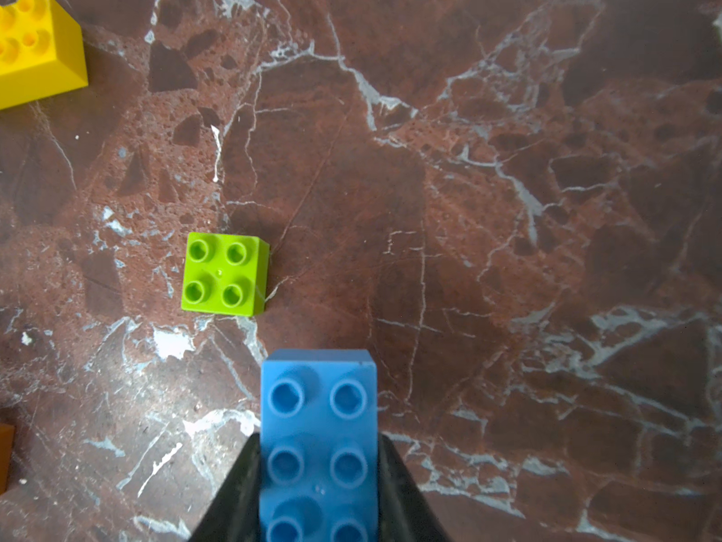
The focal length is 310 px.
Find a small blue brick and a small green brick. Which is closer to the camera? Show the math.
Small blue brick: at (318, 386), depth ≈ 8.2 cm
Small green brick: at (225, 260), depth ≈ 13.0 cm
Comparison: 8.2 < 13.0
Answer: small blue brick
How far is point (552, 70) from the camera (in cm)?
14.2
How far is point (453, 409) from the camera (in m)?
0.137
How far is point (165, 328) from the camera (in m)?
0.151
